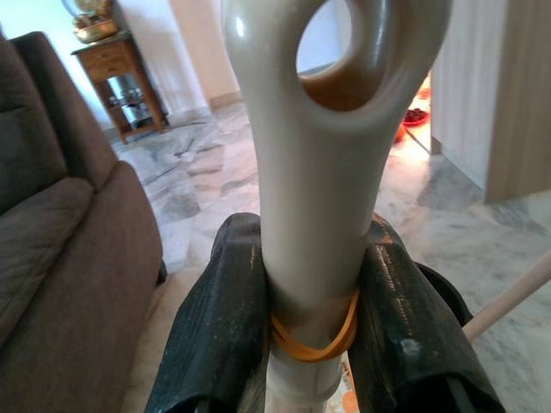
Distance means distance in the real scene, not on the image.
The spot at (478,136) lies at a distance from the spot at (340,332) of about 50.5 inches.
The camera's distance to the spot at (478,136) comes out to 45.4 inches.
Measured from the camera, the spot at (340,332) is 2.8 inches away.
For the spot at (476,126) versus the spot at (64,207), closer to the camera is the spot at (64,207).
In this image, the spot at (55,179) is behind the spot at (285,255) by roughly 31.7 inches.
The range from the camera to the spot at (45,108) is 34.3 inches.
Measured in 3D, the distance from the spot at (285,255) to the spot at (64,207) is 35.9 inches.
